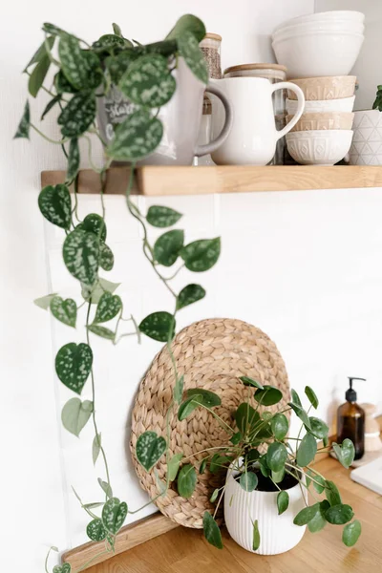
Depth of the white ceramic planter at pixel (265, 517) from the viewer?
53.7 in.
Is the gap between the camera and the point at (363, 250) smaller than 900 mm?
No.
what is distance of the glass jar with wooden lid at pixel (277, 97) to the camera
52.6 in.
